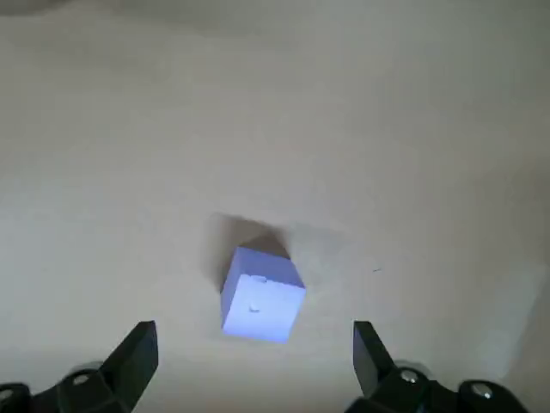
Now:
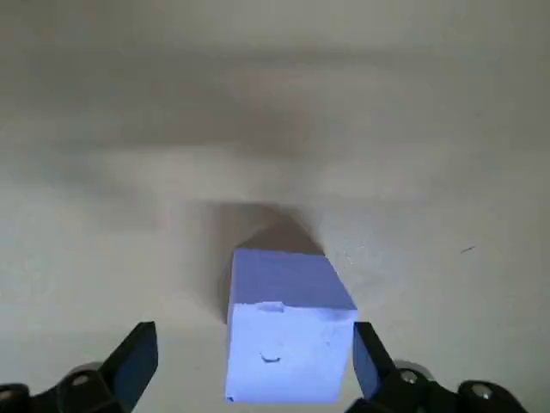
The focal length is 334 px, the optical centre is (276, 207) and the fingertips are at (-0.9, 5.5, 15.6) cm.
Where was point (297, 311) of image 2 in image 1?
[273, 284]
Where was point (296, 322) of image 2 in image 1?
[271, 290]
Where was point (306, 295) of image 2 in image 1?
[278, 276]
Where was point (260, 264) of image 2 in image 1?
[253, 257]
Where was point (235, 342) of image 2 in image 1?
[235, 298]
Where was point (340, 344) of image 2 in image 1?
[295, 307]
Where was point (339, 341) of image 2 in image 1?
[294, 304]
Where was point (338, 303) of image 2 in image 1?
[296, 283]
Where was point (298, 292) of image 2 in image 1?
[274, 274]
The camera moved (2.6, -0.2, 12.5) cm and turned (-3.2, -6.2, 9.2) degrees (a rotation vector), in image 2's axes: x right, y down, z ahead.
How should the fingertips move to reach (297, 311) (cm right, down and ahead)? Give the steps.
In image 1: (273, 284)
Lens distortion: small
With the camera's turn undone = (273, 284) rotated by (3.2, 6.2, -9.2) degrees = (320, 262)
Shift in y = 262 - 311 = -49 px
Pixels from centre = 262 - 207 = 55 px
Depth = (focal length × move down - pixels from centre × move ahead) / shift = (334 × (-0.2) - 55 × 12.5) / (-49) = (-66.8 - 687.5) / (-49) = -754.3 / (-49) = 15.4 cm
Right of the camera = (x - centre x) × depth / focal length = (297 - 276) × 15.4 / 334 = 1.0 cm
Down from the camera = (y - centre y) × depth / focal length = (311 - 207) × 15.4 / 334 = 4.8 cm
Offset = (right, down, depth) - fingertips = (1.0, 4.8, 15.4) - (-0.9, 5.5, 15.6) = (1.9, -0.7, -0.2) cm
Between the fingers? yes
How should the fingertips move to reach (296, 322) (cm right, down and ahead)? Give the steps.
In image 1: (271, 290)
Lens distortion: small
With the camera's turn undone = (271, 290) rotated by (3.2, 6.2, -9.2) degrees = (319, 268)
Shift in y = 268 - 322 = -54 px
Pixels from centre = 268 - 207 = 61 px
Depth = (focal length × move down - pixels from centre × move ahead) / shift = (334 × (-0.2) - 61 × 12.5) / (-54) = (-66.8 - 762.5) / (-54) = -829.3 / (-54) = 15.4 cm
Right of the camera = (x - centre x) × depth / focal length = (296 - 276) × 15.4 / 334 = 0.9 cm
Down from the camera = (y - centre y) × depth / focal length = (322 - 207) × 15.4 / 334 = 5.3 cm
Offset = (right, down, depth) - fingertips = (0.9, 5.3, 15.4) - (-0.9, 5.5, 15.6) = (1.8, -0.2, -0.2) cm
Between the fingers? yes
